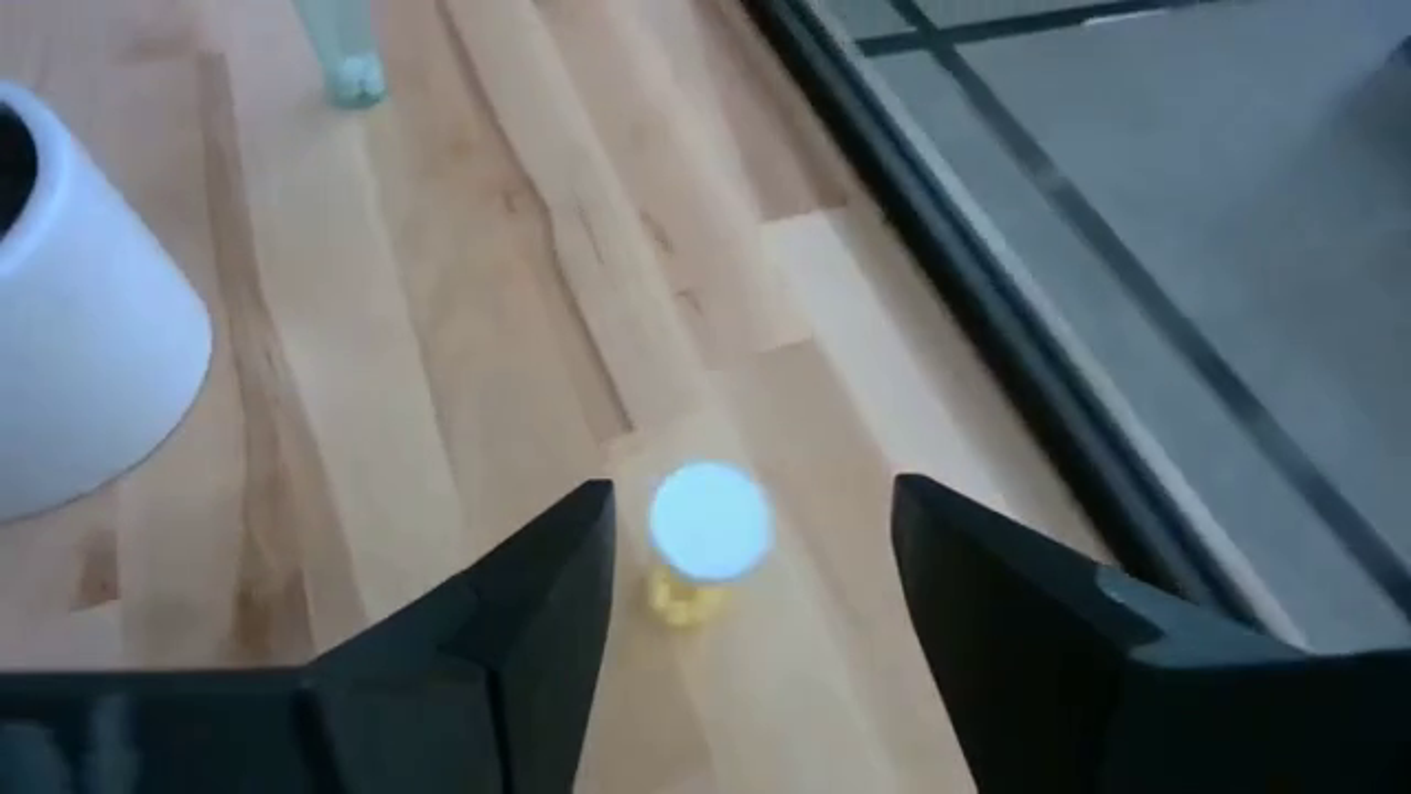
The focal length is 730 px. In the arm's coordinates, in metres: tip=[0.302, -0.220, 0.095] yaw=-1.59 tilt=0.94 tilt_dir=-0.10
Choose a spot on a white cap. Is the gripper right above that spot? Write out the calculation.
White cap: at (708, 517)
Where the gripper would land: (697, 669)
Error right in the picture ≈ -0.004 m
Error up in the picture ≈ 0.019 m
Picture right, in the arm's axes = (cos(yaw), sin(yaw)) = (cos(-1.59), sin(-1.59)) = (-0.019, -1.000)
Picture up, in the arm's axes = (-sin(yaw), cos(yaw)) = (1.000, -0.019)
Move = error right × picture right + error up × picture up = -0.004 × (-0.019, -1.000) + 0.019 × (1.000, -0.019) = (0.019, 0.004) m
New position = tip + move = (0.302, -0.220) + (0.019, 0.004) = (0.321, -0.216) m
Distance to move = √(0.019² + 0.004²) = 0.019 m
Lined up (within 0.02 m)? 0.019 < 0.02, so yes
